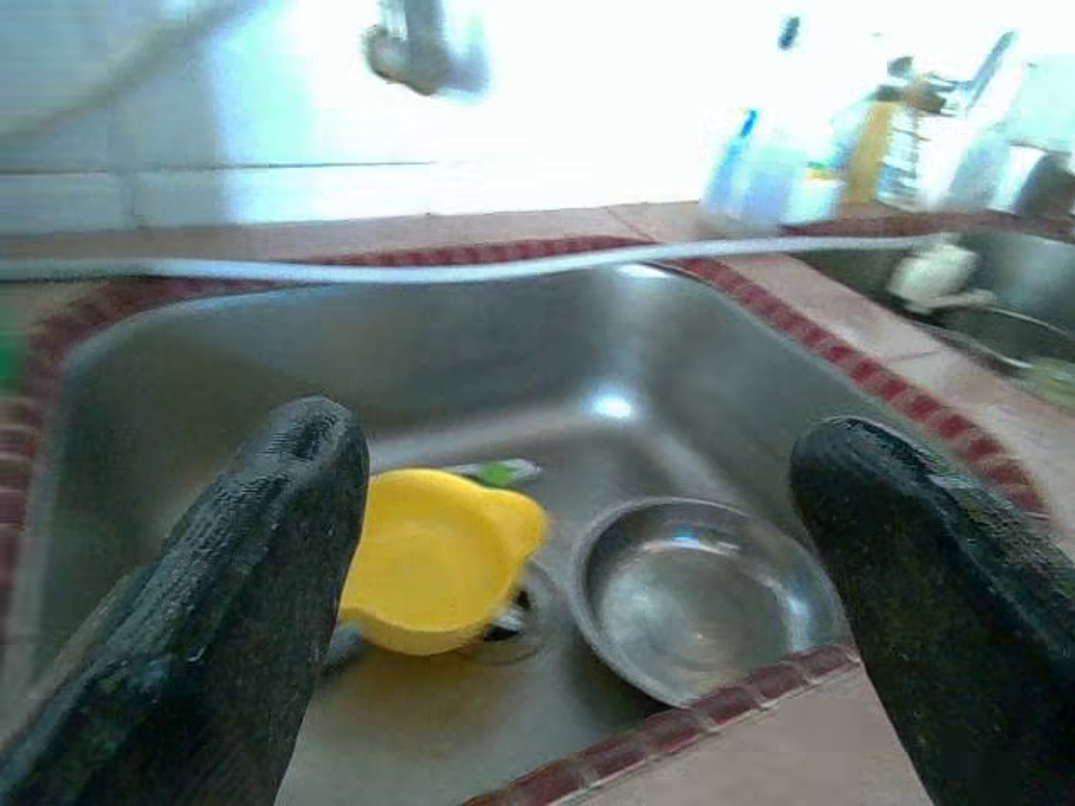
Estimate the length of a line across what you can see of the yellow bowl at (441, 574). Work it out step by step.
Real span ≈ 10.5 cm
Endpoints: (421, 655), (466, 476)
Span in the image = √((466 - 421)² + (655 - 476)²) = 185 px
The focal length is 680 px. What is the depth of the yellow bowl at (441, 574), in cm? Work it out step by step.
Depth = focal length × real span / span in the image = 680 × 10.5 / 185 = 38.6 cm
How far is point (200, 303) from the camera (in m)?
0.375
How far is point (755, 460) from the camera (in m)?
0.460
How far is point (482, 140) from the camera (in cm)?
48.7
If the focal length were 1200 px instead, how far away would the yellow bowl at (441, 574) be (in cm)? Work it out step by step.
Depth = focal length × real span / span in the image = 1200 × 10.5 / 185 = 68.1 cm
